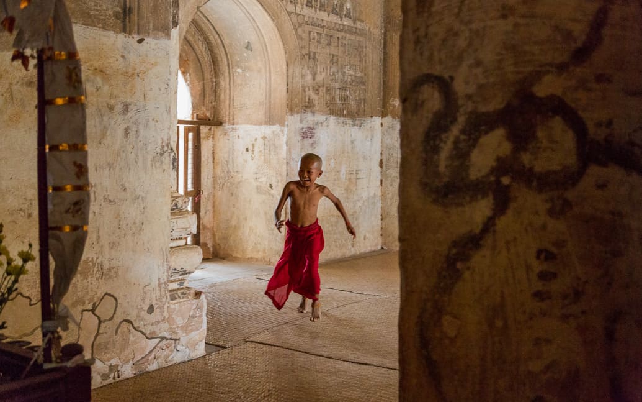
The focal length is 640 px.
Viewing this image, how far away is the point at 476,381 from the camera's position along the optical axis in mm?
1586

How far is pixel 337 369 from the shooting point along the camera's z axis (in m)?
4.32

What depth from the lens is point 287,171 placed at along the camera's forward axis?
312 inches

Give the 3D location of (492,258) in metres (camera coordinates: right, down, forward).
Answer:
(0.42, 0.14, 1.55)

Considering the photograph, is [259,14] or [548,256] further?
[259,14]

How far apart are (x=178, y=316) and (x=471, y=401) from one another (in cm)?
305

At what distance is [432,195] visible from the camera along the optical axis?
5.49ft

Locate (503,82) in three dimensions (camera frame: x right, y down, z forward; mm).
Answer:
(440, -286, 1537)

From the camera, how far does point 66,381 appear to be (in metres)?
2.07

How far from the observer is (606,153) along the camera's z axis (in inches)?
60.1

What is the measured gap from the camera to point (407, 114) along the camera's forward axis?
1.76 m

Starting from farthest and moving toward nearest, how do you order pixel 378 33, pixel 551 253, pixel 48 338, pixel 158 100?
pixel 378 33 → pixel 158 100 → pixel 48 338 → pixel 551 253

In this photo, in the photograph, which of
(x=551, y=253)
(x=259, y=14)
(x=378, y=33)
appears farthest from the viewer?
(x=378, y=33)

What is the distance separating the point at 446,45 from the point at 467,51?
69mm

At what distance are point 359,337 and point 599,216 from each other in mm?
3756

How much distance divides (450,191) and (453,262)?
180 mm

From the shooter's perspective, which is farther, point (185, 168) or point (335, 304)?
point (185, 168)

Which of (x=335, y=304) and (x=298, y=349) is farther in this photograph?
(x=335, y=304)

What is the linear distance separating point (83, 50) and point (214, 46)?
4712mm

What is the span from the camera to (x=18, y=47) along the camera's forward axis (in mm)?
2172

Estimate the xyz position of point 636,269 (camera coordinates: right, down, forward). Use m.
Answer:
(0.77, 0.17, 1.56)

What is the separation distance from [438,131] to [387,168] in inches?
306

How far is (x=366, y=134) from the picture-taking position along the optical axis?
359 inches
